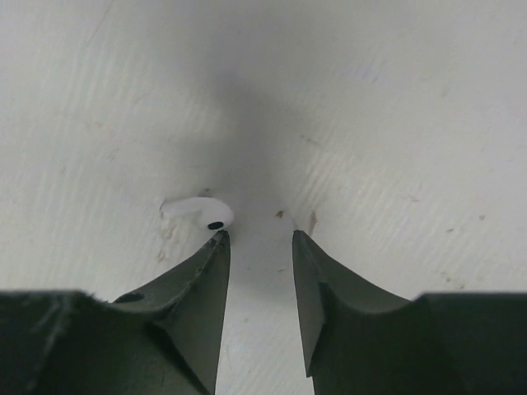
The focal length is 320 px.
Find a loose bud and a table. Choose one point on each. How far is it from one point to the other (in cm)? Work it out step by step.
Loose bud: at (202, 213), depth ≈ 14.8 cm
Table: at (395, 124), depth ≈ 14.2 cm
Difference in the image plane ≈ 9.6 cm
Depth difference = 14.8 - 14.2 = 0.6 cm
Distance = √(difference in the image plane² + depth difference²) = √(9.6² + 0.6²) = 9.6 cm
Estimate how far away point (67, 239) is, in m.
0.147
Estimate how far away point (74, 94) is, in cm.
13.0
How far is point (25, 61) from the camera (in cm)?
12.5
